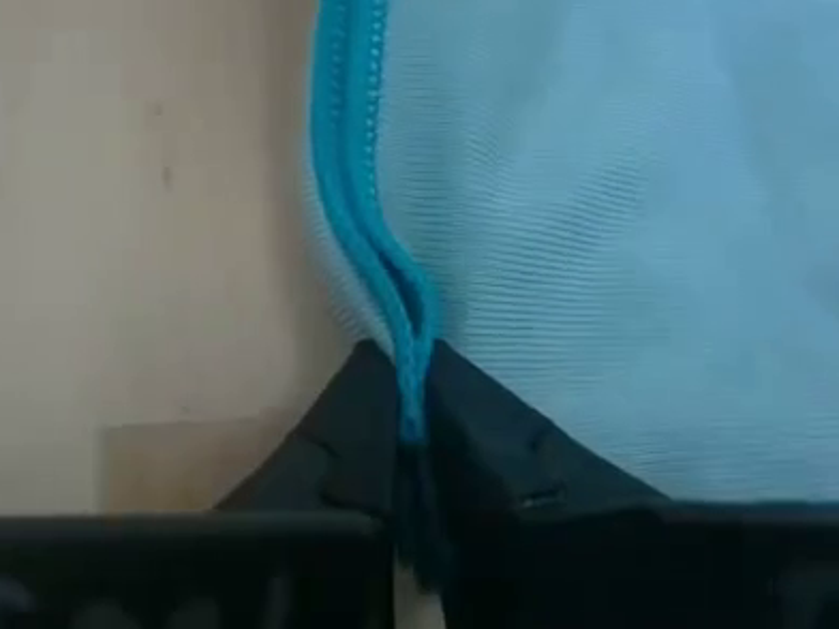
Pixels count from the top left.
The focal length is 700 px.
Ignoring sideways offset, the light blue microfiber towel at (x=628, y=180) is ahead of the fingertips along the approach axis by 0.04 m.
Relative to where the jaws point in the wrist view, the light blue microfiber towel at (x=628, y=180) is 0.02 m up.
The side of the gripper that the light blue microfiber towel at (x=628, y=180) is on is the right.
